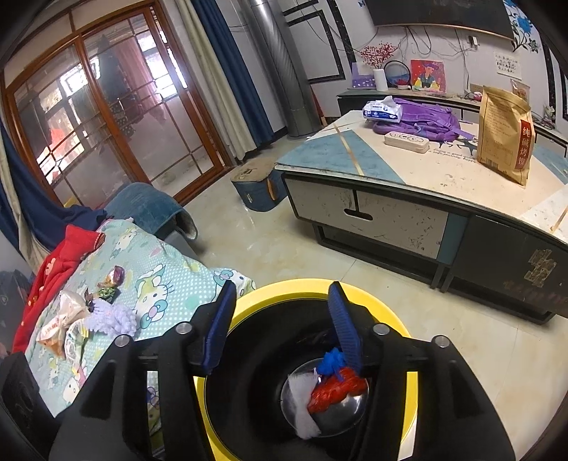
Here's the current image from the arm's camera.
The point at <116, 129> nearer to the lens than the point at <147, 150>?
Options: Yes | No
Yes
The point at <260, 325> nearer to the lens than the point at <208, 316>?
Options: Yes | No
No
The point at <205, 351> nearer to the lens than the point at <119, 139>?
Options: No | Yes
Yes
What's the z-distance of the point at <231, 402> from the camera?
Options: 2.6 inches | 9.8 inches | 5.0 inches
9.8 inches
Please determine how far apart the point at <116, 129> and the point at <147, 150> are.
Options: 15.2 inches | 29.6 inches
15.2 inches
